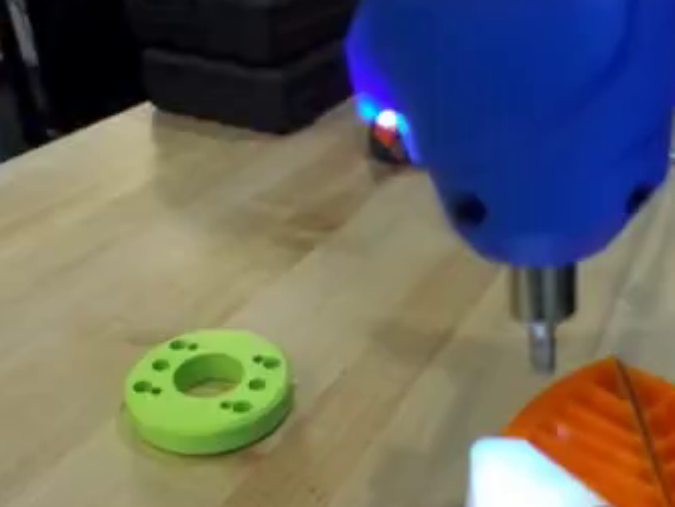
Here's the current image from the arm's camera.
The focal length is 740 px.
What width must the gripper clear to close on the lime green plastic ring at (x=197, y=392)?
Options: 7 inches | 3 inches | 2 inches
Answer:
3 inches
